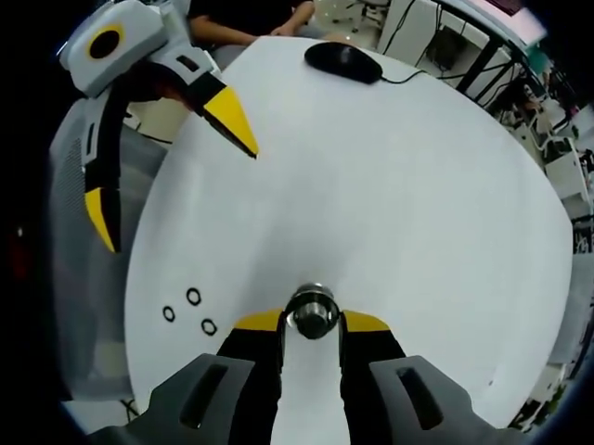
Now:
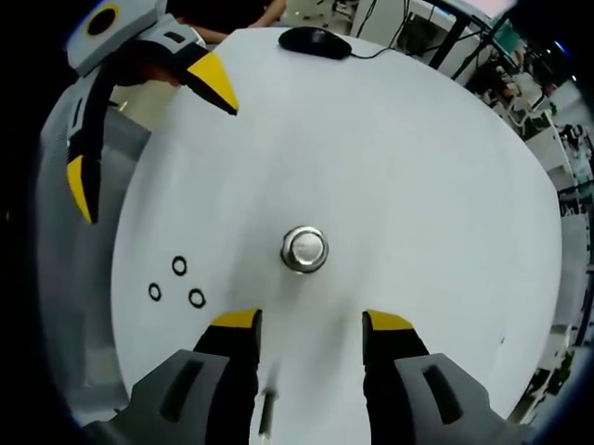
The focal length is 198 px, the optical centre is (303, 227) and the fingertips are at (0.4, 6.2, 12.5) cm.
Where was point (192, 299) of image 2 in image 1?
[204, 327]
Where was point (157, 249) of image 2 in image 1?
[172, 276]
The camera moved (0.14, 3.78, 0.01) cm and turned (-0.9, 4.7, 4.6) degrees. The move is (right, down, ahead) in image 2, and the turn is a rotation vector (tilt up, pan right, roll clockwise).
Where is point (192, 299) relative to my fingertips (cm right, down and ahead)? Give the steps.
In image 1: (204, 327)
Lens distortion: too large to triangulate
Depth by eye ≈ 15.3 cm
Right of the camera ≈ -10.2 cm
Down from the camera ≈ 6.7 cm
From the fingertips = (right, down, depth) − fingertips = (-10.2, 6.7, 15.3) − (0.4, 6.2, 12.5) = (-10.6, 0.5, 2.8) cm
If I closed now, would that point be between the fingertips? no
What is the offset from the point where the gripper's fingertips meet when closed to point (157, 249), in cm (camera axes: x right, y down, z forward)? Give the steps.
In image 1: (172, 276)
Lens distortion: too large to triangulate
Depth by eye ≈ 15.8 cm
Right of the camera ≈ -14.6 cm
Down from the camera ≈ 2.3 cm
From the fingertips = (right, down, depth) − fingertips = (-14.6, 2.3, 15.8) − (0.4, 6.2, 12.5) = (-15.0, -3.9, 3.3) cm
If I closed now, would that point be between the fingertips? no
